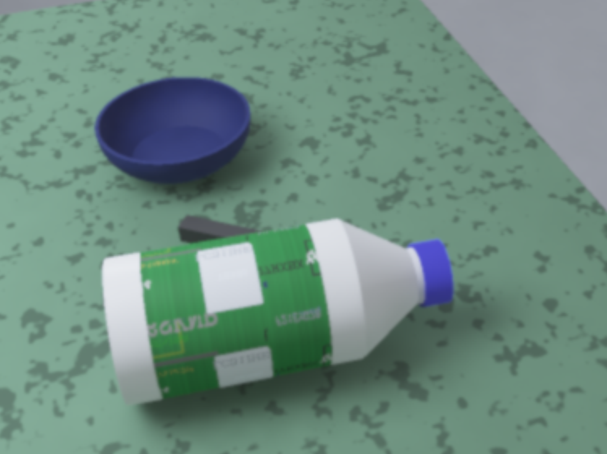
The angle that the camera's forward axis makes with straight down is 48°.
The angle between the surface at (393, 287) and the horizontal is 60°.
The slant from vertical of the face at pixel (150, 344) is 33°.
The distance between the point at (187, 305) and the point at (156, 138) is 208mm.
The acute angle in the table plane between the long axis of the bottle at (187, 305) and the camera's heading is 81°.
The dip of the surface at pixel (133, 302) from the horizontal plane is 25°.
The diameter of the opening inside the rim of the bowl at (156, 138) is 86mm.
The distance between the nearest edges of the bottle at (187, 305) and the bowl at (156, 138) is 86mm.
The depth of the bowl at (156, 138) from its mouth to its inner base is 26mm.
